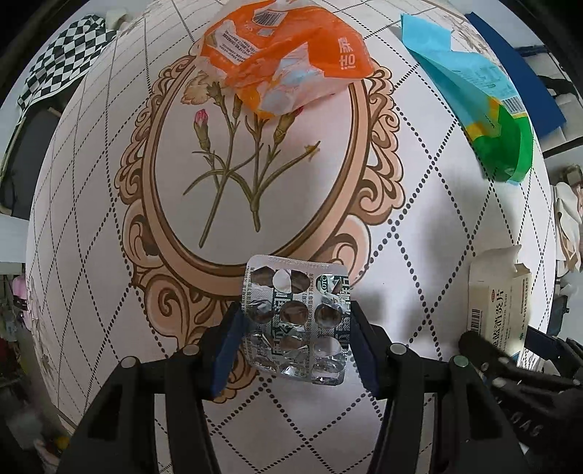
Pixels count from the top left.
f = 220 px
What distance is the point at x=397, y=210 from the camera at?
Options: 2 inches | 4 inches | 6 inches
6 inches
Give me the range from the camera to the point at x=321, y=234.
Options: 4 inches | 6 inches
6 inches
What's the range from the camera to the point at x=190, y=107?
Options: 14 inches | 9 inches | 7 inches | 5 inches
7 inches
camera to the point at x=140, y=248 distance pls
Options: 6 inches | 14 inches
6 inches
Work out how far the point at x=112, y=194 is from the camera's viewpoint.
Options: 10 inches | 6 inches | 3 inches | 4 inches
6 inches
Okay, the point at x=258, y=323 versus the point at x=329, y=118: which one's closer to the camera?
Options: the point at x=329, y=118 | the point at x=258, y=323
the point at x=258, y=323
